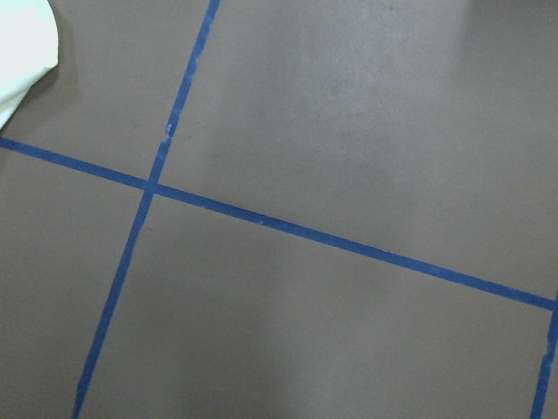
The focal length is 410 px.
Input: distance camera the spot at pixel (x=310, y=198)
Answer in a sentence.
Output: I'd estimate 39.6 centimeters.
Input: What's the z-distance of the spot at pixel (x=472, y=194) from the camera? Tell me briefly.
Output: Somewhere near 39.6 centimeters.
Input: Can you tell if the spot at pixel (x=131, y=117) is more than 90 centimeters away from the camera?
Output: no
